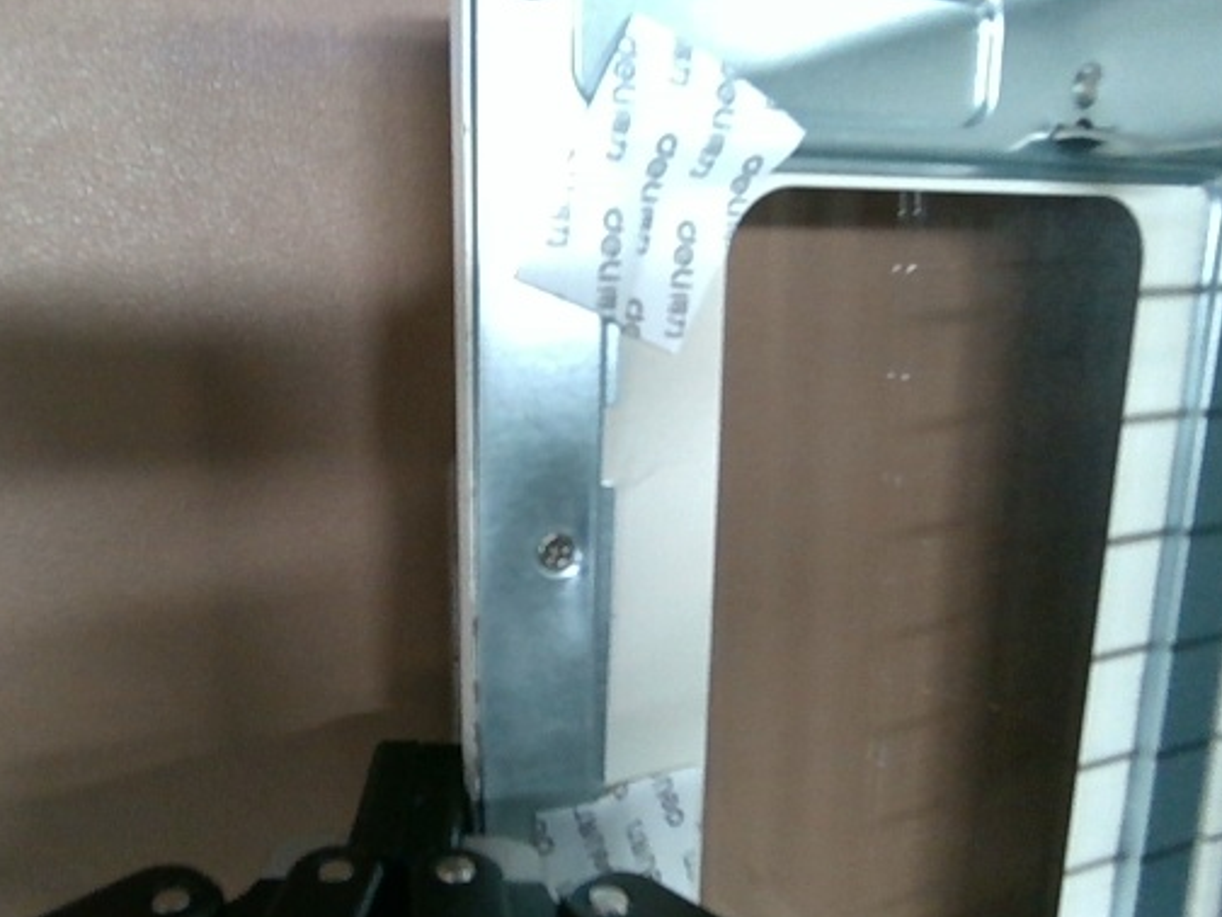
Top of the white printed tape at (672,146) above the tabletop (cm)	4.1
